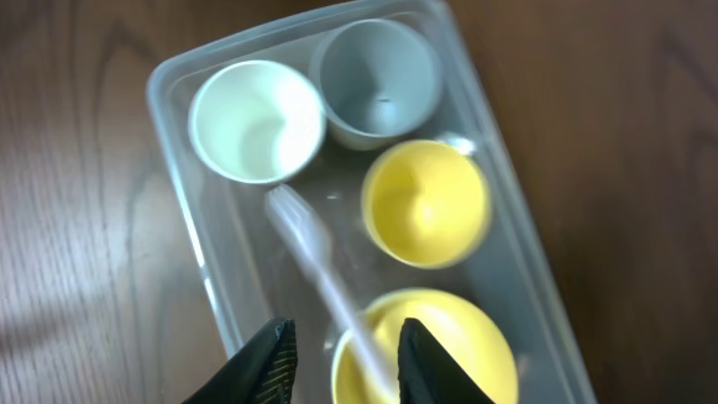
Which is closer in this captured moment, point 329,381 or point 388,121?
point 388,121

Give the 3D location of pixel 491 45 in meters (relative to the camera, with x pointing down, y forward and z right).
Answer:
(-0.137, 0.355, 0.115)

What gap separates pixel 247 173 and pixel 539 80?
0.886ft

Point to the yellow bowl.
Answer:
(475, 350)

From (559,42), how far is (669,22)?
0.109 m

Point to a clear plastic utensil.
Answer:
[315, 255]

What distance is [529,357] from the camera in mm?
318

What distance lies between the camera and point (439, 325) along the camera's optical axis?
26.2cm

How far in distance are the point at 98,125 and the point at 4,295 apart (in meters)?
0.147

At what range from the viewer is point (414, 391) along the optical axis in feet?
0.252

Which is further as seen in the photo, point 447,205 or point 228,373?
point 447,205

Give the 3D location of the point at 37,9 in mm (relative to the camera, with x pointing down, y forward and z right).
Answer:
(-157, 313, -261)

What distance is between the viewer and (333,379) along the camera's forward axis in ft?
0.852

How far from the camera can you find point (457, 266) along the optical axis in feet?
1.092

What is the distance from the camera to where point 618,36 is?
0.369 m

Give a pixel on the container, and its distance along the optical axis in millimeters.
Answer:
[185, 143], 232 millimeters

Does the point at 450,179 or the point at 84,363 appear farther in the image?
the point at 84,363

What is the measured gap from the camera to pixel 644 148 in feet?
1.187

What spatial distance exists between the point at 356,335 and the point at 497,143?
193mm

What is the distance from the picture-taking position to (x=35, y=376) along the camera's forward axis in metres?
0.287
